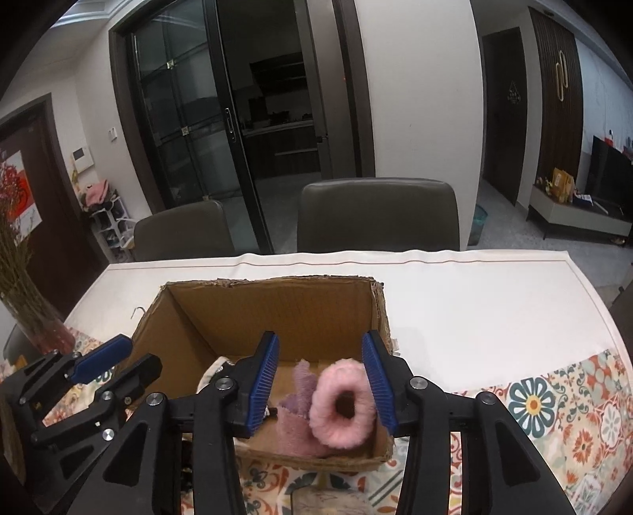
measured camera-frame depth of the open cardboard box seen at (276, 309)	23.9 centimetres
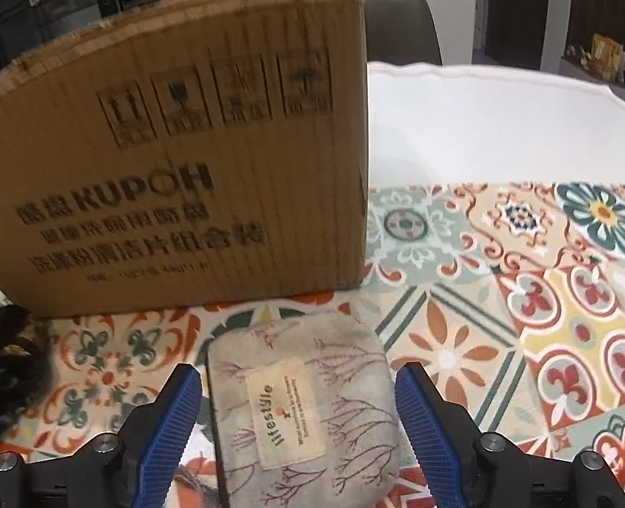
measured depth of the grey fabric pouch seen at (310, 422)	14.3 centimetres
